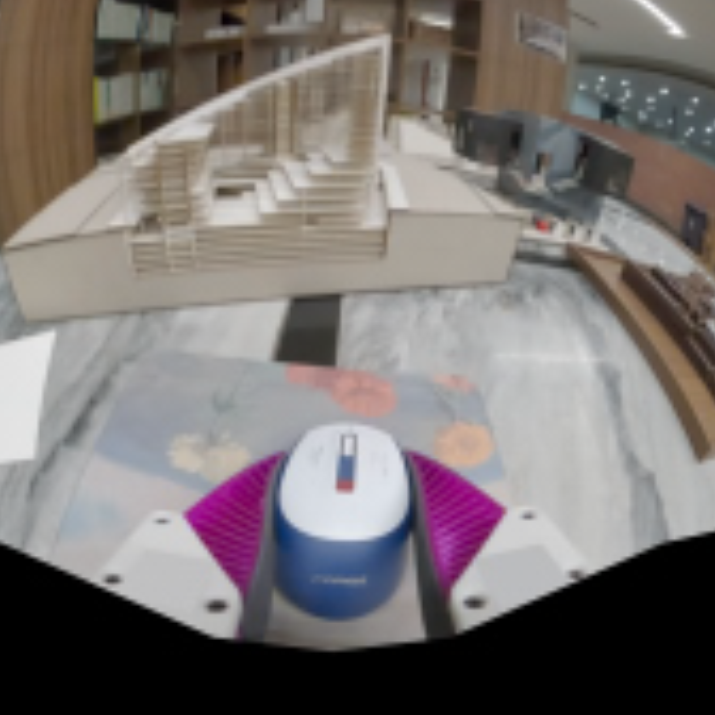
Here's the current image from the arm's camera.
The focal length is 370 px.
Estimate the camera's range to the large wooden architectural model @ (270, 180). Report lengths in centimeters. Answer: ~32.7 cm
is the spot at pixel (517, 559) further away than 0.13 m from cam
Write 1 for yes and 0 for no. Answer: 0
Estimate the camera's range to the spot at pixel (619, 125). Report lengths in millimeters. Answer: ~4503 mm
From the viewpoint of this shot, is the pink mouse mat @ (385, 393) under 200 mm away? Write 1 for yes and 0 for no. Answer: 0
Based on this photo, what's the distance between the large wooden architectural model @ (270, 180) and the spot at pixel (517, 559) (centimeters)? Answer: ~35.7 cm
